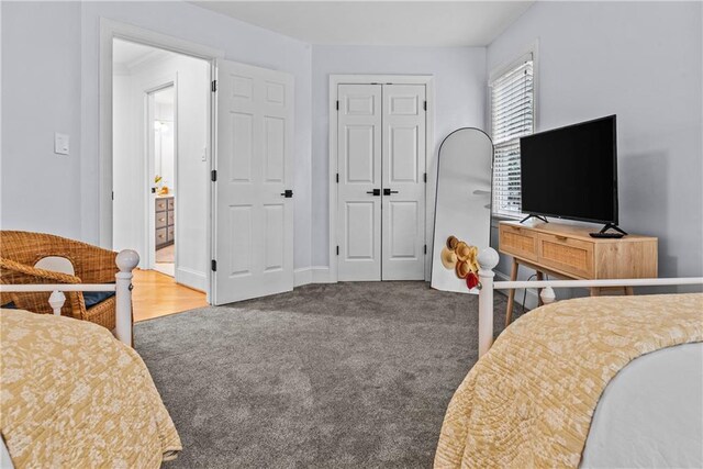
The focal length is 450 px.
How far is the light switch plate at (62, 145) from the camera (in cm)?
287.1
